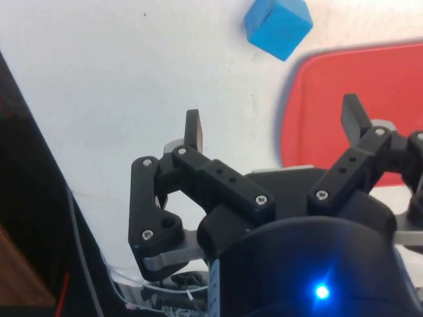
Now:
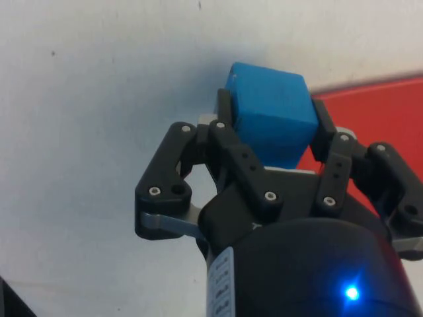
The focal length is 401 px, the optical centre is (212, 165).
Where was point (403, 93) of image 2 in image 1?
[375, 58]
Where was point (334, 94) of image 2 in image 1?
[328, 55]
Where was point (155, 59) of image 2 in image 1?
[210, 24]
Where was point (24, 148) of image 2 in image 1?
[110, 82]
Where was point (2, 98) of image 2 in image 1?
[103, 45]
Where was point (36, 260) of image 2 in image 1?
[98, 173]
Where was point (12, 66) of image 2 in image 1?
[115, 22]
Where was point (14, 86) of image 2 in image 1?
[114, 36]
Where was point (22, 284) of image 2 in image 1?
[83, 194]
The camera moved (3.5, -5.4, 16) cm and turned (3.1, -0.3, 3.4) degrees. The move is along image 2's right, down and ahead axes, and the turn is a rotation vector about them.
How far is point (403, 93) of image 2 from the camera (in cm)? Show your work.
In image 1: (375, 58)
Lens distortion: small
With the camera's turn undone = (375, 58) rotated by (-3.1, 0.3, -3.4) degrees = (369, 71)
Parallax in x = 369 - 403 = -34 px
Pixels from centre = 369 - 212 = 157 px
Depth = (focal length · move right - pixels from centre · move ahead) / parallax = (401 · 3.5 - 157 · 16) / (-34) = (1403.5 - 2512) / (-34) = -1108.5 / (-34) = 32.6 cm
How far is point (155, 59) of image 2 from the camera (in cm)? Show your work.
In image 1: (210, 24)
Lens distortion: small
With the camera's turn undone = (210, 24) rotated by (-3.1, 0.3, -3.4) degrees = (205, 48)
Parallax in x = 205 - 155 = 50 px
Pixels from centre = 205 - 212 = -7 px
Depth = (focal length · move right - pixels from centre · move ahead) / parallax = (401 · 3.5 - (-7) · 16) / 50 = (1403.5 - (-112)) / 50 = 1515.5 / 50 = 30.3 cm
